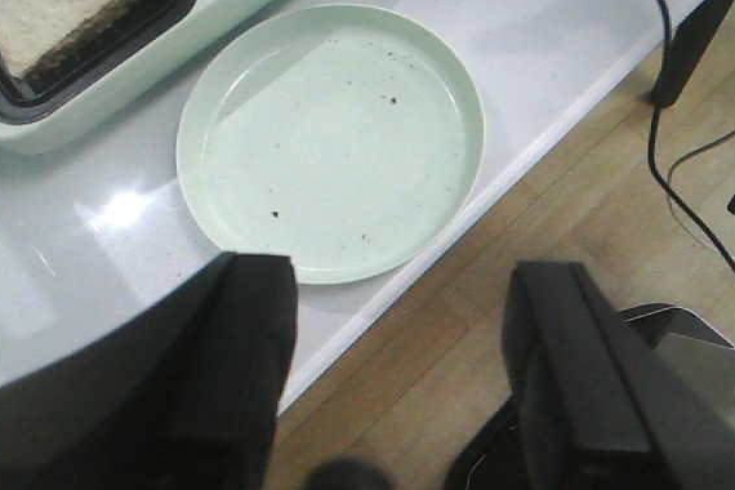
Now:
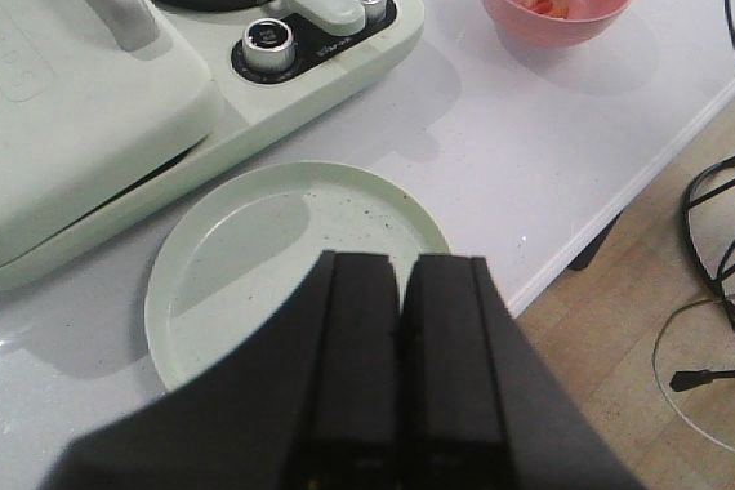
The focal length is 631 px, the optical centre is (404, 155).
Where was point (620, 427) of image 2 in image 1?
[705, 259]
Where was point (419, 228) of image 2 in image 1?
[444, 67]
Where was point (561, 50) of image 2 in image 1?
out of view
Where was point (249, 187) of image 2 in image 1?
[267, 37]
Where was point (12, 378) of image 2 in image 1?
[71, 229]
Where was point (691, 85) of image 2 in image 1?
out of view
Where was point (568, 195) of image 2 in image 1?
[612, 17]
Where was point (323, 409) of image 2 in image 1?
on the gripper
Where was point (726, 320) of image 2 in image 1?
out of view
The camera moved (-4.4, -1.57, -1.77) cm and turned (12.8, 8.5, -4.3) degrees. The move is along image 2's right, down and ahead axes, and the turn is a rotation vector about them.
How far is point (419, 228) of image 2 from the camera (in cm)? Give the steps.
Match in image 1: (444, 67)
Lens distortion: small
With the camera's turn undone = (444, 67) rotated by (-12.8, -8.5, 4.3) degrees = (351, 208)
Parallax in x = 351 - 419 = -68 px
Pixels from centre = 351 - 404 = -53 px
Depth = (focal length * move right - pixels from centre * move ahead) / parallax = (631 * (-4.4) - (-53) * (-1.77)) / (-68) = (-2776.4 - 93.81) / (-68) = -2870.21 / (-68) = 42.2 cm
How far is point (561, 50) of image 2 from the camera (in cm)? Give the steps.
Match in image 1: out of view, so can't triangulate
Estimated depth ≈ 56.2 cm
